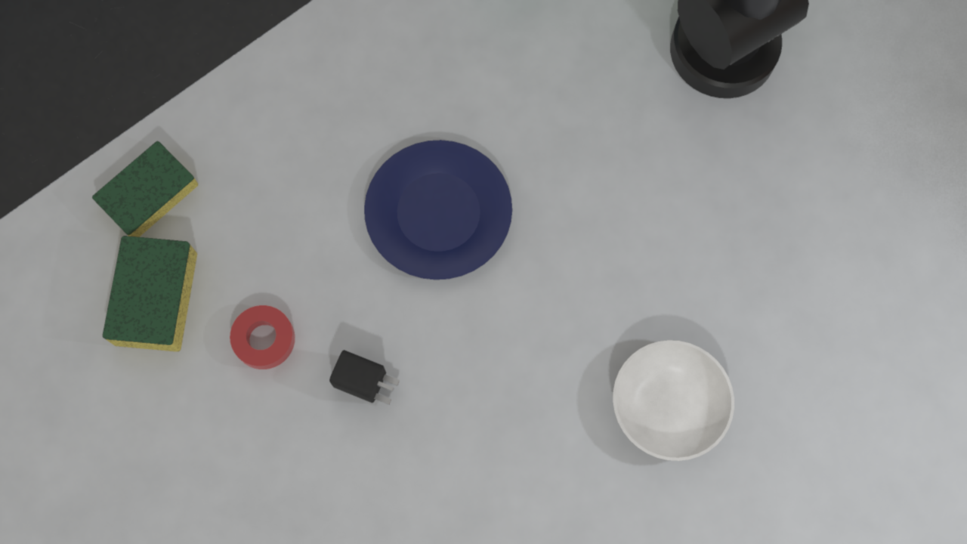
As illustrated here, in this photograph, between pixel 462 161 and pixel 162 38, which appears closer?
pixel 462 161

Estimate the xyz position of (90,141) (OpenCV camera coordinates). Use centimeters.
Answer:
(-73.4, -24.3, 207.3)

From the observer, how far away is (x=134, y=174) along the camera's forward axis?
122.9cm

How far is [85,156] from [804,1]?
55.06 inches

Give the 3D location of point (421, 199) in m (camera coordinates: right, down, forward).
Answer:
(-0.069, -0.082, 1.246)

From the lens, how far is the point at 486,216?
123.7 cm

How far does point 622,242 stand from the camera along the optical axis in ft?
4.059

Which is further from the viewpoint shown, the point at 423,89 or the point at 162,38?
the point at 162,38

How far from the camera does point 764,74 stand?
1260 millimetres

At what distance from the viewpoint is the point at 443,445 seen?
1.172 m

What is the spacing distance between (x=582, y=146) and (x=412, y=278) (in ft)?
0.814

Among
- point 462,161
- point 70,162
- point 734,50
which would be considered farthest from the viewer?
point 70,162

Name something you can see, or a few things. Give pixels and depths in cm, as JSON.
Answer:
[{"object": "charger", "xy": [361, 378], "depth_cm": 114.8}]

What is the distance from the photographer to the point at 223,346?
47.32 inches

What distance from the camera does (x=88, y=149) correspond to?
6.787 ft

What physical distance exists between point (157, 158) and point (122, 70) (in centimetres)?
97.2

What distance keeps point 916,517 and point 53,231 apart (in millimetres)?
981

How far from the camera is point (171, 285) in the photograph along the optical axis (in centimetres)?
118.0
